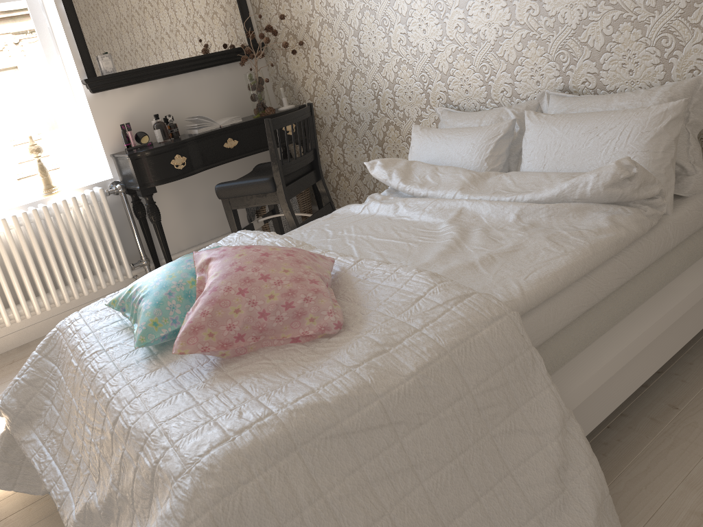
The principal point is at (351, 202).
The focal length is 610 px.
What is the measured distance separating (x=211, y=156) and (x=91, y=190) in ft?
2.12

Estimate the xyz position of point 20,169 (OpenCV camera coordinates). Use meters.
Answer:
(-1.82, -0.18, 3.34)

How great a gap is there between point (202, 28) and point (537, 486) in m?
3.21

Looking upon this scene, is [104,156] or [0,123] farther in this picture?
[104,156]

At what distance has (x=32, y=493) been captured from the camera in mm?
1686

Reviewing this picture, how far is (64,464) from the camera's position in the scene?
1.47 m

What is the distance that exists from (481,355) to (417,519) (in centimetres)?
30

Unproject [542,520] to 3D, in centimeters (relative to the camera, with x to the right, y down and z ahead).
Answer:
(34, 57, 108)

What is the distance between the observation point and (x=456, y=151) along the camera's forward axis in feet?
7.56

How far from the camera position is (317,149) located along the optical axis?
3186 mm

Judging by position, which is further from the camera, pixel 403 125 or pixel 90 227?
pixel 90 227

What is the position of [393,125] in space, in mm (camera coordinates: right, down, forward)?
(215, -393, 3081)

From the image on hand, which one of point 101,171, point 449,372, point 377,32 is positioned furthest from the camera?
point 101,171

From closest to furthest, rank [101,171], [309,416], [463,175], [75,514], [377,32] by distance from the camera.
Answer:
[309,416], [75,514], [463,175], [377,32], [101,171]

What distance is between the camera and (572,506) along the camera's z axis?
1101 millimetres

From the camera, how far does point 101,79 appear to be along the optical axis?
3.26 m

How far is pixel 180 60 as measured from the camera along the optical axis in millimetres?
3500

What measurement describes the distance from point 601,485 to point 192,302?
953mm

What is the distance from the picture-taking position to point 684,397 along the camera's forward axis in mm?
1593

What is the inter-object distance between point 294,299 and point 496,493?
20.9 inches

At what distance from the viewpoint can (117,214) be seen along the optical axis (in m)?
3.41

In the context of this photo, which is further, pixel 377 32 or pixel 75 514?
pixel 377 32

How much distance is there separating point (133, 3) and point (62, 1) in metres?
0.37
